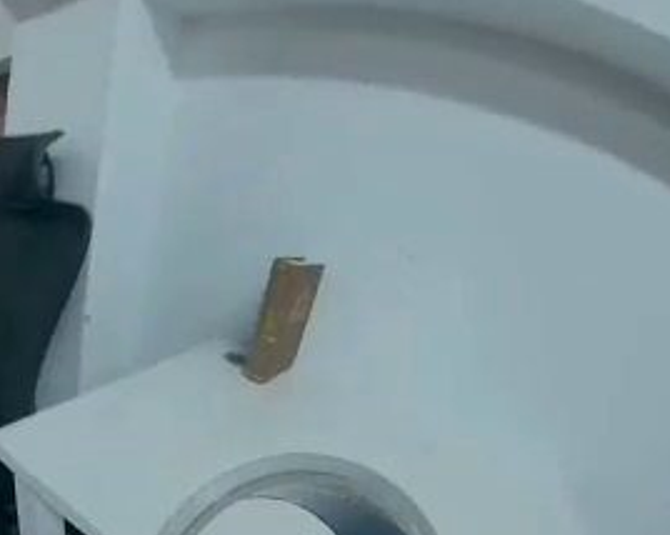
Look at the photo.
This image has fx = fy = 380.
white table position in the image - (361, 403)
